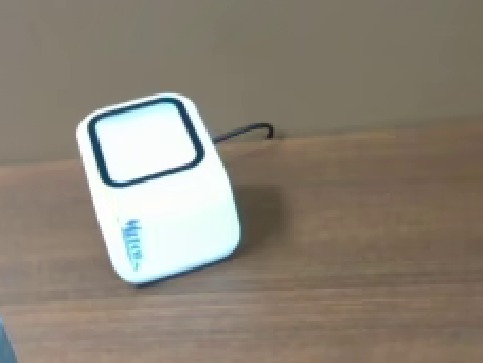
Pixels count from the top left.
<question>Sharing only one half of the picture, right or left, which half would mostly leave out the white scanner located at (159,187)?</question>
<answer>Right</answer>
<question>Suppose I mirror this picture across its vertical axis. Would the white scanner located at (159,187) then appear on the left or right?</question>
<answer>Right</answer>
